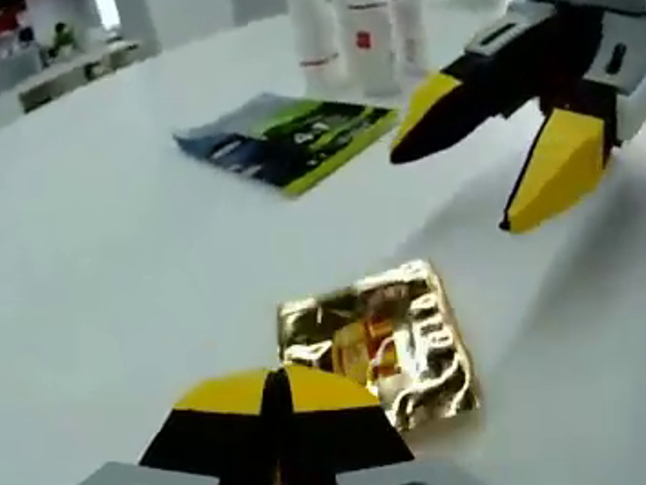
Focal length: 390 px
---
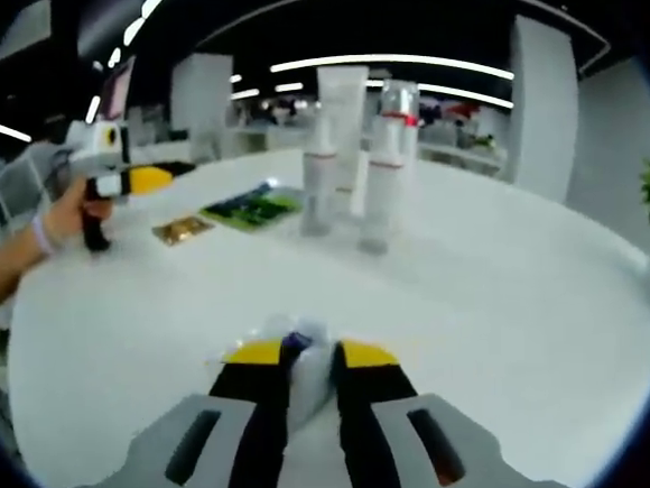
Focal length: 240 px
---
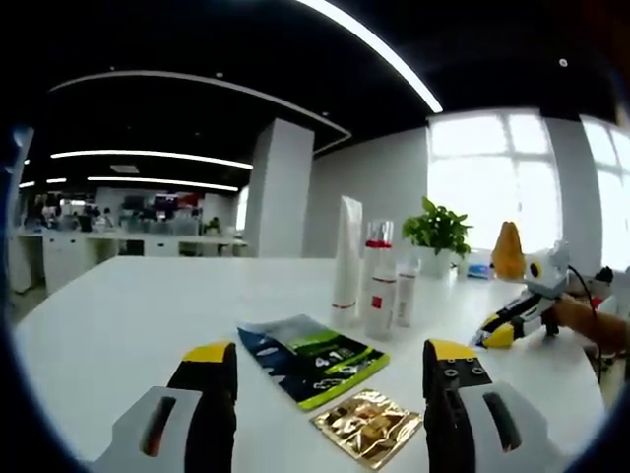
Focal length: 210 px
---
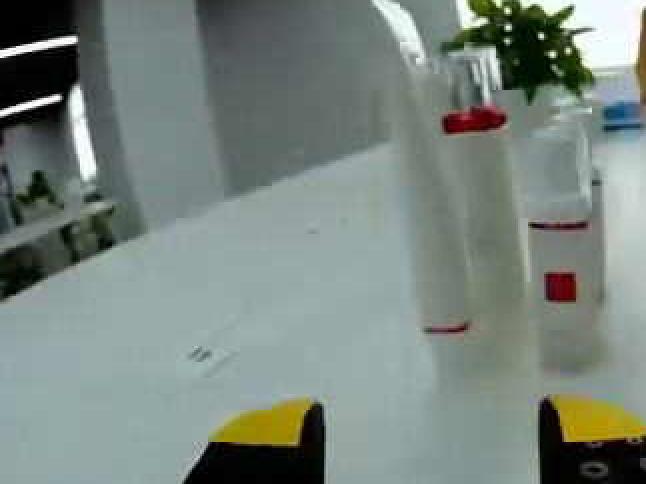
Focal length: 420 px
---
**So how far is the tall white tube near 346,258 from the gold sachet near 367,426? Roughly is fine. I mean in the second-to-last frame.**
21 centimetres

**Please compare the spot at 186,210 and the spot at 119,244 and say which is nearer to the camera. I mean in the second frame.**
The spot at 119,244

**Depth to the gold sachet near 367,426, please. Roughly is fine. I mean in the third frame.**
11 centimetres

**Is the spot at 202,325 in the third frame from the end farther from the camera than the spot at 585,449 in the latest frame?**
Yes

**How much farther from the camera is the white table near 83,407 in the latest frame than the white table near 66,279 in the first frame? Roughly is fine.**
8 centimetres

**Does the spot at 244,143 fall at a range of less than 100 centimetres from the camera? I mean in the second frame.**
No

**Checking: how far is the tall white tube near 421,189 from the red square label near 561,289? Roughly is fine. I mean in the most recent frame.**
8 centimetres

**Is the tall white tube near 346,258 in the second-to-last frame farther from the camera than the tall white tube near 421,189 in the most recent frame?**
Yes

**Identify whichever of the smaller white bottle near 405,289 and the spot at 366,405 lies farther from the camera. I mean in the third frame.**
The smaller white bottle near 405,289

